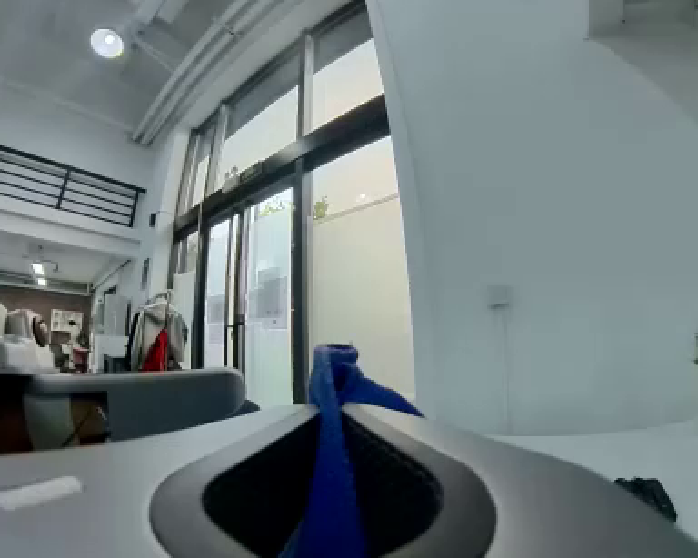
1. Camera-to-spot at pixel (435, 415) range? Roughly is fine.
107cm.
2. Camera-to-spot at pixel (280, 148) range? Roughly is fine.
249cm.
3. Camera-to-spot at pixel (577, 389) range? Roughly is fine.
81cm.
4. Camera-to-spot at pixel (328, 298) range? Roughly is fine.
190cm.
